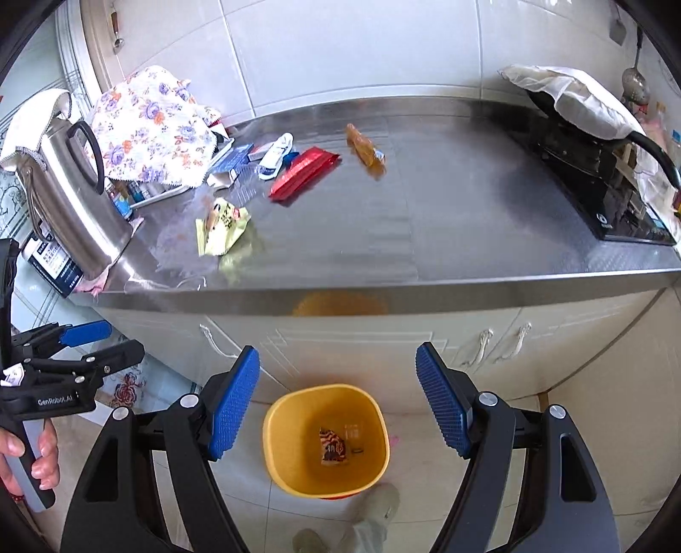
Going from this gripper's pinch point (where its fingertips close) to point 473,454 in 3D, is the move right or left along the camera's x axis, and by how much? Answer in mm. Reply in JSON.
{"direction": "right", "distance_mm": 37}

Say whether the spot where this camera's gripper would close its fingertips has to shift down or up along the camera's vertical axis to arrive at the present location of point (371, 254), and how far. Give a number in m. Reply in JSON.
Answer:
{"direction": "up", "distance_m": 0.061}

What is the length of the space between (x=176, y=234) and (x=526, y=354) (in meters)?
0.617

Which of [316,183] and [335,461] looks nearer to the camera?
[316,183]

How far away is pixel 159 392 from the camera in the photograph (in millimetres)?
720

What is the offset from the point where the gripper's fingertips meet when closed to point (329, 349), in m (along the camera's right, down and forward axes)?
(-0.016, 0.068, 0.250)

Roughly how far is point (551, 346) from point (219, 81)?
930 millimetres

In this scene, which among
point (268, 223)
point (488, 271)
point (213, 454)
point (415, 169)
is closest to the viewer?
point (213, 454)

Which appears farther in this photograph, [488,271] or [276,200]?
[276,200]

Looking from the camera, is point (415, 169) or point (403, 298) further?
point (415, 169)

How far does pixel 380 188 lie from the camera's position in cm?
31.9

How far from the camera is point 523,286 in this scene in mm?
204

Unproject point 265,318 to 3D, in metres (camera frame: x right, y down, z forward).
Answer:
(-0.095, 0.050, 0.323)

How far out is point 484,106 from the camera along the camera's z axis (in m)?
0.464

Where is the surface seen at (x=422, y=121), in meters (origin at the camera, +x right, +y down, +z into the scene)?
(0.184, -0.354, 0.485)

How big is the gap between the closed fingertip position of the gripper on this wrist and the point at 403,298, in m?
0.119

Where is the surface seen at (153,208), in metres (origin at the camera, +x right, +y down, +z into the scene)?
(-0.405, -0.155, 0.448)

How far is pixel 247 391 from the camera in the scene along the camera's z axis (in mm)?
95

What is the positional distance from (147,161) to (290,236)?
0.437 m

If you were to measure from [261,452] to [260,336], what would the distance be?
2.341 ft

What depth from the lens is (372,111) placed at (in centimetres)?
53.0

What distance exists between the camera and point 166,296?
27.7 cm

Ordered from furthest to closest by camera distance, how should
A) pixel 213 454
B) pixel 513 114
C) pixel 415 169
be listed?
pixel 513 114, pixel 415 169, pixel 213 454

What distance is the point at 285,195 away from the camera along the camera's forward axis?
13.39 inches

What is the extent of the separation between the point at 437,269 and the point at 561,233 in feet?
0.586

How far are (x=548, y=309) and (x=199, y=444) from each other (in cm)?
35.3

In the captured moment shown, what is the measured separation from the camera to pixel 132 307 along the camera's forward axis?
0.315 m
